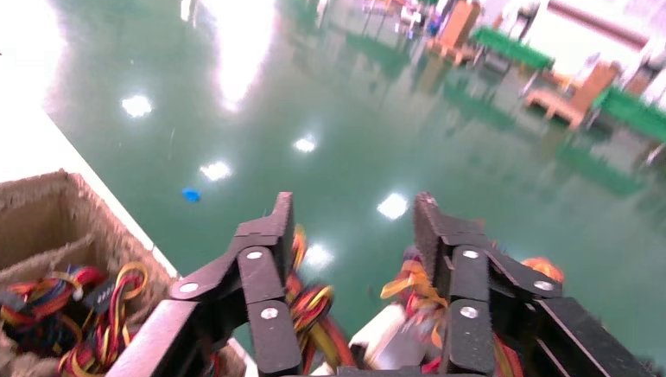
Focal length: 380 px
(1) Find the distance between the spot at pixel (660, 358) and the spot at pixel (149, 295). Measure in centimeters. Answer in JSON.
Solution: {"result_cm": 272.5}
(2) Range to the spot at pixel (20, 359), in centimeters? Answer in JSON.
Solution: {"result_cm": 23.9}
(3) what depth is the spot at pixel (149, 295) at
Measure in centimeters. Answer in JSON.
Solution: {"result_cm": 28.8}
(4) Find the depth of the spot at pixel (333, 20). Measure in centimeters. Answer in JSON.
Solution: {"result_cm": 506.4}
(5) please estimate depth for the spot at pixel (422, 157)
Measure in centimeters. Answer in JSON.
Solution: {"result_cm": 288.7}
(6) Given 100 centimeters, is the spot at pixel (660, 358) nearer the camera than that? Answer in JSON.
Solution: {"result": false}
